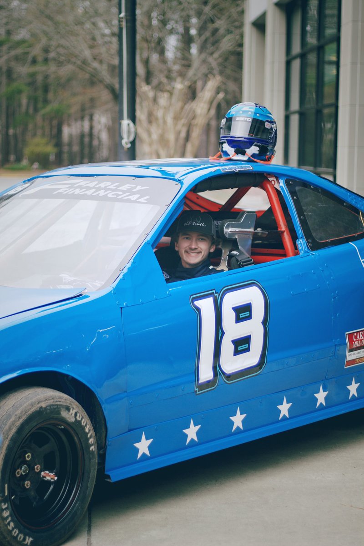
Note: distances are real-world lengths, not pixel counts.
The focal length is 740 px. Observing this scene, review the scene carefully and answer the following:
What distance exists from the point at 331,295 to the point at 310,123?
32.9 feet

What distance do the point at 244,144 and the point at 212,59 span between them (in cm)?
2021

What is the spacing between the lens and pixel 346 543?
323cm

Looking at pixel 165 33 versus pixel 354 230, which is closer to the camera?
pixel 354 230

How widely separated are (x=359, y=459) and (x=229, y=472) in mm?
812

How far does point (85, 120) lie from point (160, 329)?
46667 mm

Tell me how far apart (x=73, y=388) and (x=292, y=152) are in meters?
12.4

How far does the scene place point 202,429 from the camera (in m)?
3.60

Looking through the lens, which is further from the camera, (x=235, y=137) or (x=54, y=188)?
(x=235, y=137)

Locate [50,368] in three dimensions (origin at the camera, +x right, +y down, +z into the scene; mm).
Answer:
(-538, 391, 3023)

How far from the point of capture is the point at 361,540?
129 inches

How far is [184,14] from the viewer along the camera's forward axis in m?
24.1

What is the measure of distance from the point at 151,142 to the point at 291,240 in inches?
622

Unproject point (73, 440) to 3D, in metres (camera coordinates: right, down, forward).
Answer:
(-0.46, 0.71, 3.11)

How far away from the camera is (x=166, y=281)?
3.84m

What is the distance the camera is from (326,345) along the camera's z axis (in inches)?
162

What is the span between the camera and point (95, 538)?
323 cm

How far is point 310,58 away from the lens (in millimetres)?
13430

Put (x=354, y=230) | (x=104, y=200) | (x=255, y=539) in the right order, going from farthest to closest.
1. (x=354, y=230)
2. (x=104, y=200)
3. (x=255, y=539)

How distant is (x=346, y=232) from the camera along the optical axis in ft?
14.7

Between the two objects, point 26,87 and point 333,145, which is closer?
point 333,145

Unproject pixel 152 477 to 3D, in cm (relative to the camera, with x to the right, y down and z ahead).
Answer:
(-16, 109, 393)

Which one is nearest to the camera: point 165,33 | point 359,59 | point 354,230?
point 354,230
